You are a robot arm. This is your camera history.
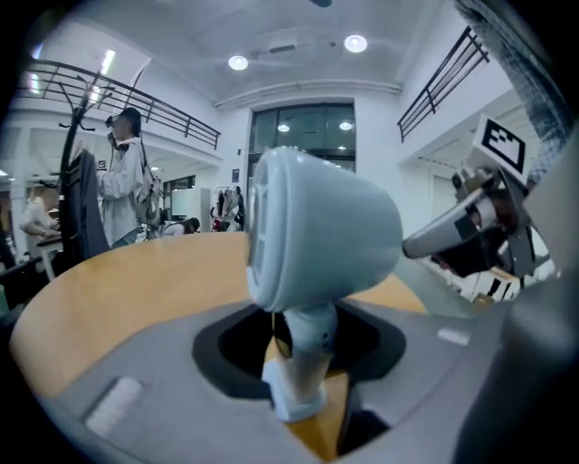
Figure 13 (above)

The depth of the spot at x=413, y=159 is two hundred forty-eight centimetres.
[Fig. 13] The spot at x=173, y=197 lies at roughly four hundred forty-five centimetres from the camera.
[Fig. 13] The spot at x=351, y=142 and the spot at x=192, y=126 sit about four hundred fifty-nine centimetres from each other.
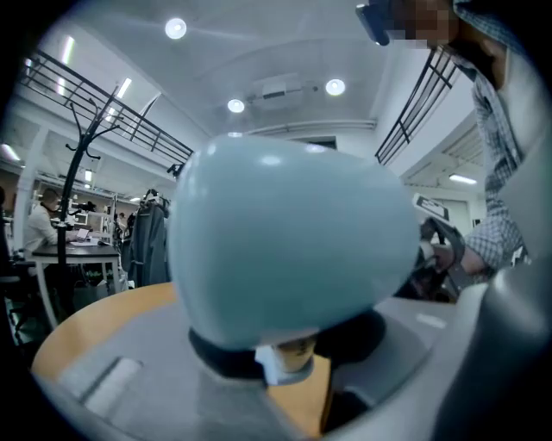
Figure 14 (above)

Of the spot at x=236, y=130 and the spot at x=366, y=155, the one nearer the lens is the spot at x=366, y=155.
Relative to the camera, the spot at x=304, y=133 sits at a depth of three hundred eighty-five centimetres.
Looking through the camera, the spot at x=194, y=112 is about two hundred ninety-four centimetres away.
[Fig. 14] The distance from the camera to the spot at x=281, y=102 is three hundred fourteen centimetres.
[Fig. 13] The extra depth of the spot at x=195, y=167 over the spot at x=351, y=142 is sixty-three centimetres.
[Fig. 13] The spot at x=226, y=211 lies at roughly three hundred sixty-seven centimetres from the camera.
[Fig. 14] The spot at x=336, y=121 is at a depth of three hundred thirty-three centimetres.
